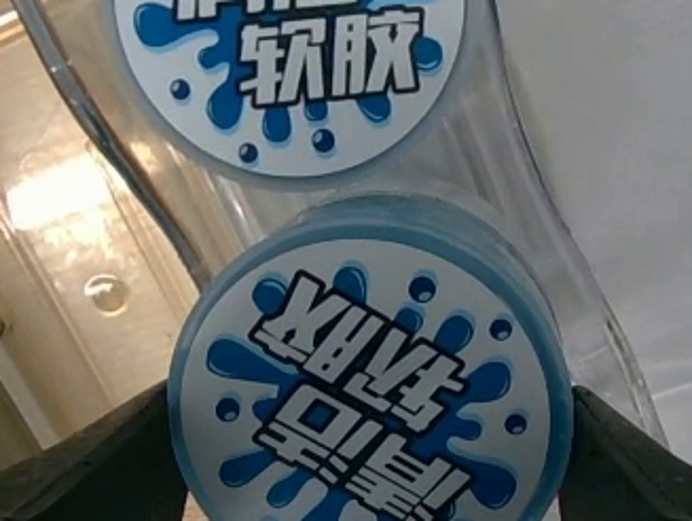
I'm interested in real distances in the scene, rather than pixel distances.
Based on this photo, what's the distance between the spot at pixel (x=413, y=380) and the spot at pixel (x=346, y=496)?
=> about 2.3 cm
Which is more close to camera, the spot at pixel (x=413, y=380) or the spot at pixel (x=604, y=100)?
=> the spot at pixel (x=413, y=380)
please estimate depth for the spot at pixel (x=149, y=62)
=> about 14.3 cm
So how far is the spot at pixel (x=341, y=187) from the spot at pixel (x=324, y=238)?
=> about 2.8 cm
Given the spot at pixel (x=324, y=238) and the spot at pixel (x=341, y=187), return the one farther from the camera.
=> the spot at pixel (x=341, y=187)
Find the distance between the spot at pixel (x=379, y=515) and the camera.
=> about 13.2 cm
